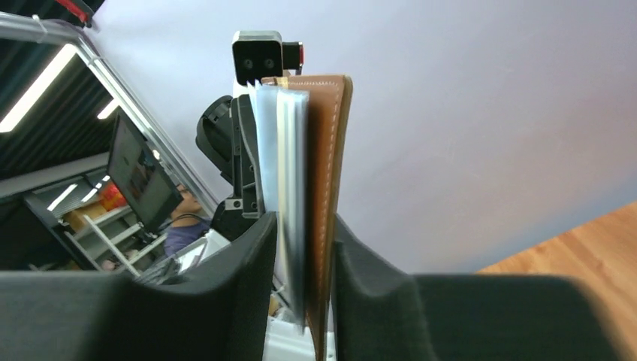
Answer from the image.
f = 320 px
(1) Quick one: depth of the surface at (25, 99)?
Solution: 285.0 cm or so.
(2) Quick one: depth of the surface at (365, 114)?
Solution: 65.3 cm or so.
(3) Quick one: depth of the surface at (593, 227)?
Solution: 57.9 cm or so.
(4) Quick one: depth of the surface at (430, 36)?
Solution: 58.8 cm or so.
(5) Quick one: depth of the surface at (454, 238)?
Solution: 69.0 cm or so.
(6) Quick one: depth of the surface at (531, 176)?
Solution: 62.1 cm or so.
